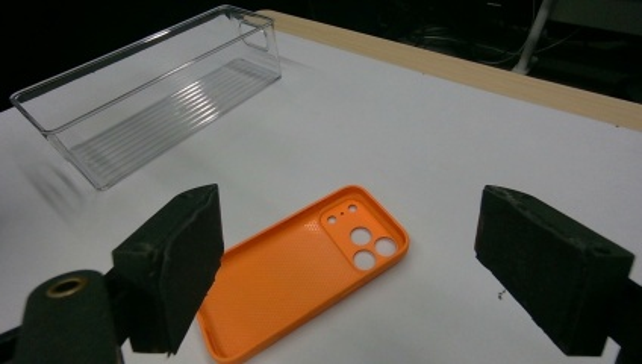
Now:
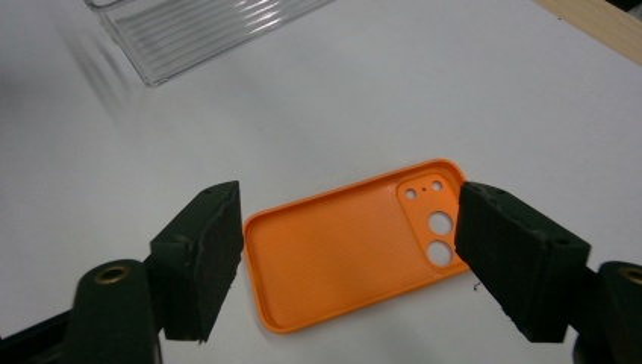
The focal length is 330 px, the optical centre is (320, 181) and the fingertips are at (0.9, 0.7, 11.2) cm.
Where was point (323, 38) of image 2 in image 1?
[250, 121]
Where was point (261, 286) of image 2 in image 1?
[211, 328]
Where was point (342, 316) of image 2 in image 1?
[285, 336]
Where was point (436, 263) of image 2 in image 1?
[364, 269]
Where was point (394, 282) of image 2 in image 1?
[328, 294]
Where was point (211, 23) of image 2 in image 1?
[153, 132]
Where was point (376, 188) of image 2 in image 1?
[301, 222]
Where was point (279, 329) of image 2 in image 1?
[229, 358]
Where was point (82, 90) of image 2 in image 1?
[40, 209]
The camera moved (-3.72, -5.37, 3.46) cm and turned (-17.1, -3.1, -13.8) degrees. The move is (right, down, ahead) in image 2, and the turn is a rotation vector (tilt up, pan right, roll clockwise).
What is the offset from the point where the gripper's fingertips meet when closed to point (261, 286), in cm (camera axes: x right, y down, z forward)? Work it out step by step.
In image 1: (211, 328)
Lens distortion: small
Corrected for the turn = (211, 328) rotated by (17.1, 3.1, 13.8) degrees = (219, 196)
Disparity in y = 196 - 286 = -90 px
Pixels from centre = 196 - 181 = 15 px
Depth = (focal length * move down - pixels from centre * move ahead) / disparity = (330 * (-5.37) - 15 * 3.46) / (-90) = (-1772.1 - 51.9) / (-90) = -1824 / (-90) = 20.3 cm
Right of the camera = (x - centre x) * depth / focal length = (261 - 320) * 20.3 / 330 = -3.6 cm
Down from the camera = (y - centre y) * depth / focal length = (286 - 181) * 20.3 / 330 = 6.5 cm
Offset = (right, down, depth) - fingertips = (-3.6, 6.5, 20.3) - (0.9, 0.7, 11.2) = (-4.5, 5.8, 9.1) cm
Would closing now pinch that exact spot? no
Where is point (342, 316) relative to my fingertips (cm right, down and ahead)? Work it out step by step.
In image 1: (285, 336)
Lens distortion: small
Corrected for the turn = (285, 336) rotated by (17.1, 3.1, 13.8) degrees = (284, 219)
Disparity in y = 219 - 316 = -97 px
Pixels from centre = 219 - 181 = 38 px
Depth = (focal length * move down - pixels from centre * move ahead) / disparity = (330 * (-5.37) - 38 * 3.46) / (-97) = (-1772.1 - 131.48) / (-97) = -1903.58 / (-97) = 19.6 cm
Right of the camera = (x - centre x) * depth / focal length = (342 - 320) * 19.6 / 330 = 1.3 cm
Down from the camera = (y - centre y) * depth / focal length = (316 - 181) * 19.6 / 330 = 8.0 cm
Offset = (right, down, depth) - fingertips = (1.3, 8.0, 19.6) - (0.9, 0.7, 11.2) = (0.4, 7.3, 8.4) cm
Would closing now pinch that exact spot? no
